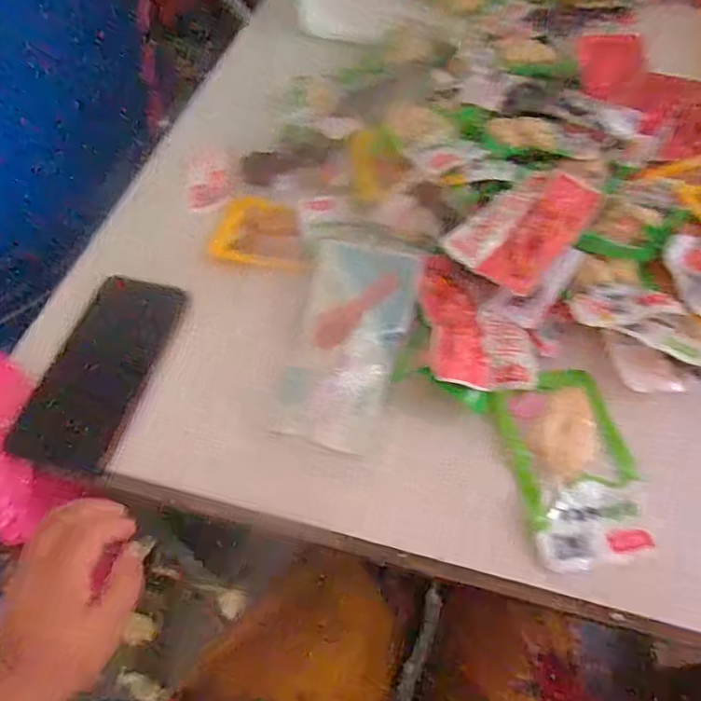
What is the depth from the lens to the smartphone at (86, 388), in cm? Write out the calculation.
Opposite edges: (144, 281), (48, 467)
True span parallel to the image plane ≈ 15.9 cm
Apparent span = √((144 − 48)² + (467 − 281)²) = 209 px
Focal length ≈ 570 px
Distance from the camera = focal length × true span / apparent span = 570 × 15.9 / 209 = 43.4 cm
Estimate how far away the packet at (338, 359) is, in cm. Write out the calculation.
Opposite edges: (377, 244), (316, 444)
True span parallel to the image plane ≈ 16.2 cm
Apparent span = √((377 − 316)² + (444 − 244)²) = 209 px
Distance from the camera = focal length × true span / apparent span = 570 × 16.2 / 209 = 44.2 cm
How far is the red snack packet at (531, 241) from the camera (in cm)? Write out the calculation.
Opposite edges: (570, 172), (477, 275)
True span parallel to the image plane ≈ 11.4 cm
Apparent span = √((570 − 477)² + (275 − 172)²) = 139 px
Distance from the camera = focal length × true span / apparent span = 570 × 11.4 / 139 = 46.7 cm
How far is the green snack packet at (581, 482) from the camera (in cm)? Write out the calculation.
Opposite edges: (545, 370), (609, 559)
True span parallel to the image plane ≈ 13.9 cm
Apparent span = √((609 − 545)² + (559 − 370)²) = 200 px
Distance from the camera = focal length × true span / apparent span = 570 × 13.9 / 200 = 39.6 cm
